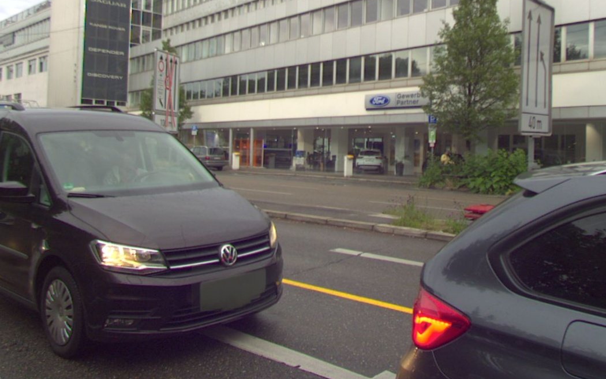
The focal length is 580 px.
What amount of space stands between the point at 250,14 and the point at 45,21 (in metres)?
33.5

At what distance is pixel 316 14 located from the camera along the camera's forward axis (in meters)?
38.6

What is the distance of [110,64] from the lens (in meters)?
59.8

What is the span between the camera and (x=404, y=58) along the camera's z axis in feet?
111

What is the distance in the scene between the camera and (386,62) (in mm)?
34957

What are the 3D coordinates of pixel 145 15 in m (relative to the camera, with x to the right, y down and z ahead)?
(-17.42, -18.55, 61.92)

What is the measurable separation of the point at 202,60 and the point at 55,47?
873 inches

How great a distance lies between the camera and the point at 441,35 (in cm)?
2508

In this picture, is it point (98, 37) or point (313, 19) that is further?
point (98, 37)

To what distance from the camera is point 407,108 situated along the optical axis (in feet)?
103

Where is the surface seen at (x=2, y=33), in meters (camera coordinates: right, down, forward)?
(-40.54, -20.33, 75.96)

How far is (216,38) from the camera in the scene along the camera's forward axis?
47.7 metres

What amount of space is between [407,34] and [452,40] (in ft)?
21.8

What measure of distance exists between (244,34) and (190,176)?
42209 mm

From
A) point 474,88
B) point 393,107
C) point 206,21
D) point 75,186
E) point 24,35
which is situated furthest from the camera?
point 24,35

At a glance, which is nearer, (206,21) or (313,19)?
(313,19)

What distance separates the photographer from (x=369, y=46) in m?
33.7

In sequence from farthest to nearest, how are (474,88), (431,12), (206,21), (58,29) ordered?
(58,29), (206,21), (431,12), (474,88)

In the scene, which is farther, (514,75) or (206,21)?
(206,21)

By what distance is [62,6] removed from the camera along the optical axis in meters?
60.4

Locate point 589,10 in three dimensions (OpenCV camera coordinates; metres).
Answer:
(12.19, -7.35, 23.82)

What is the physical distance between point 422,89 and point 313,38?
1430 centimetres

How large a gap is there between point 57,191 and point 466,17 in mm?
23397
